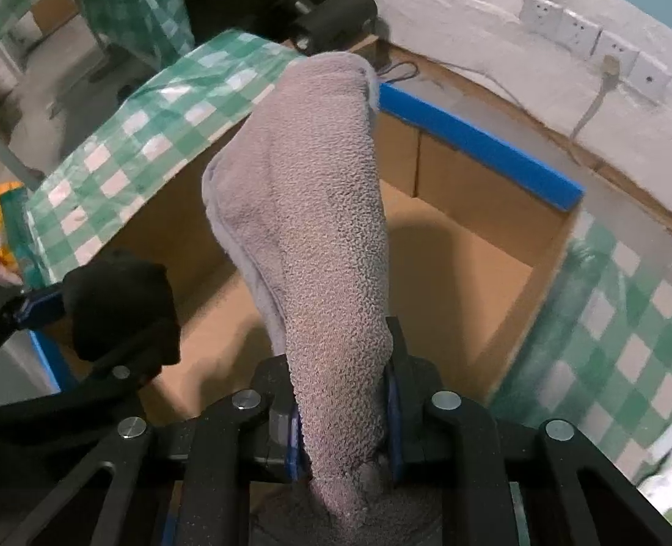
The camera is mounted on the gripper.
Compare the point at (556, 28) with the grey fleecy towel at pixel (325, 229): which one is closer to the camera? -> The grey fleecy towel at pixel (325, 229)
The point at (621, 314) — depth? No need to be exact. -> 0.25 metres
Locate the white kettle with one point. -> I'd need a view that shows the white kettle, and this one doesn't.
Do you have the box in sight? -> Yes
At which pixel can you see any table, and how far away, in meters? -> (637, 327), 0.24 metres
